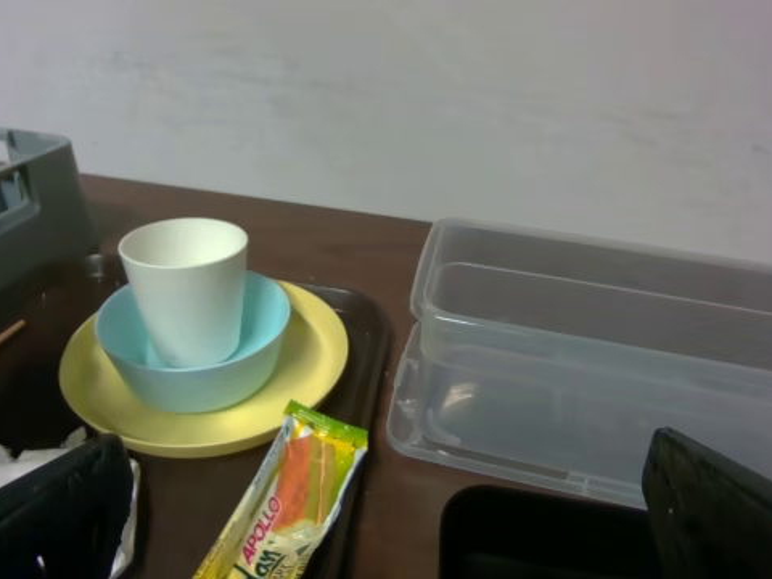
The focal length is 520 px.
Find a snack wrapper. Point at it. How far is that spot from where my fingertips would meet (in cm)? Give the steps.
Where the fingertips would meet: pixel (375, 479), depth ≈ 9.5 cm
Snack wrapper: pixel (287, 513), depth ≈ 25.1 cm
Forward = object depth − fingertip depth = 25.1 − 9.5 = 15.6 cm
Right of the fingertips ≈ -4.3 cm
Down from the fingertips ≈ 7.4 cm
Distance = √(forward² + right² + down²) = √(15.6² + (-4.3)² + 7.4²) = 17.8 cm
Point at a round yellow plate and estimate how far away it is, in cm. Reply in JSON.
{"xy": [217, 433], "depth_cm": 30.6}
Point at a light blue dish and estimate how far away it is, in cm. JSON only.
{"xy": [205, 388], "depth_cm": 29.7}
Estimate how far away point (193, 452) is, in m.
0.288
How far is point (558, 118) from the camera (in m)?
0.530
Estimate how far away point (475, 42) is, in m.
0.512
